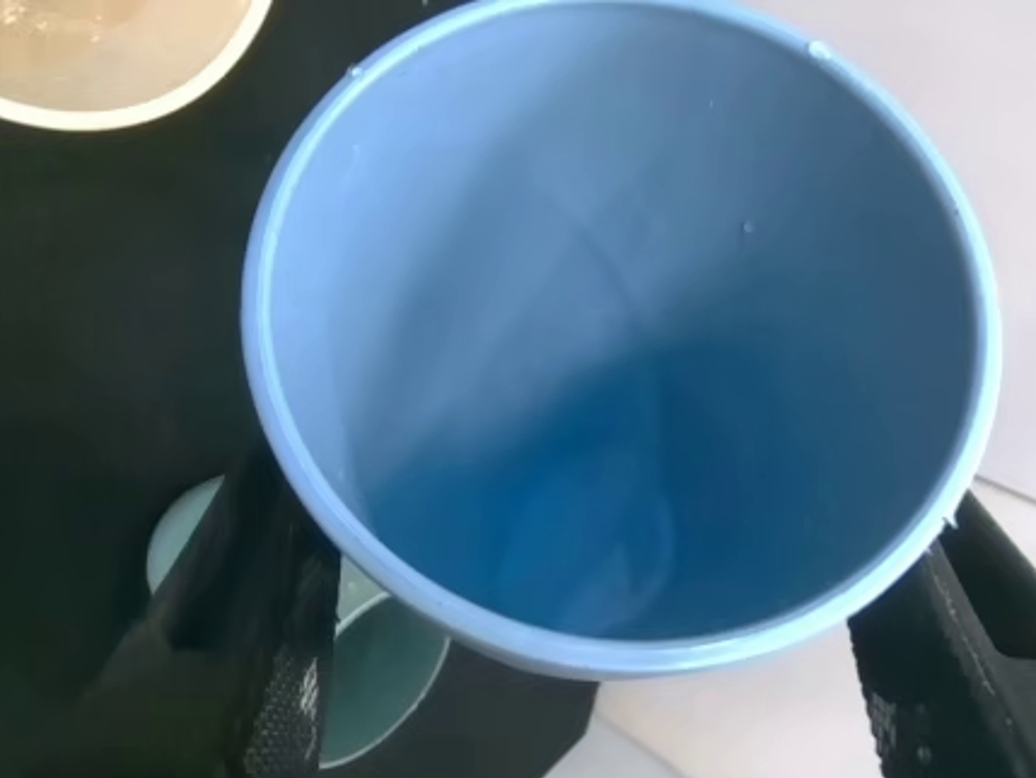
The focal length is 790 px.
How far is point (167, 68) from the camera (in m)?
0.141
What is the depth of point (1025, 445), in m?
0.436
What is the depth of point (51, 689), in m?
0.284
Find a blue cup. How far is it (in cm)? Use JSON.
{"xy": [621, 327], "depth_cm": 13.2}
